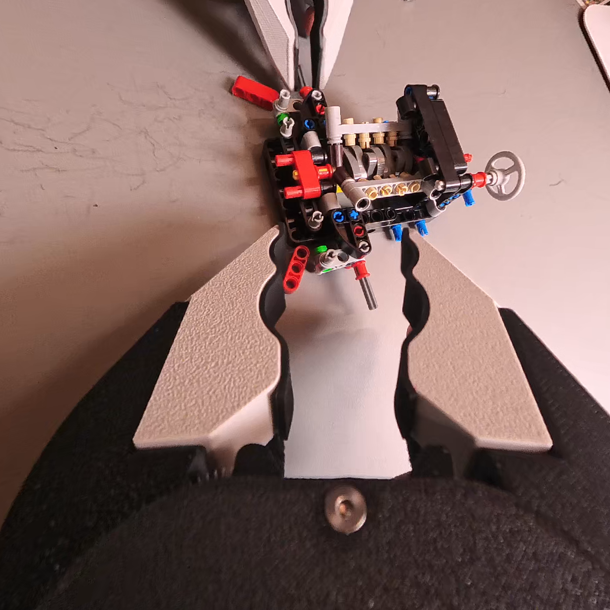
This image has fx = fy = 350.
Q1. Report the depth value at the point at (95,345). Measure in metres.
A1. 0.155 metres.

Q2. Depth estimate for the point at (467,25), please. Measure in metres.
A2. 0.225 metres.

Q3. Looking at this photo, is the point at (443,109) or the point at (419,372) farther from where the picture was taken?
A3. The point at (443,109).

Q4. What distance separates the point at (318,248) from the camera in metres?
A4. 0.155 metres.

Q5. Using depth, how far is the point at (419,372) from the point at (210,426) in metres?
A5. 0.042 metres.

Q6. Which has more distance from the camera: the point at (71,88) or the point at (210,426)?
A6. The point at (71,88).

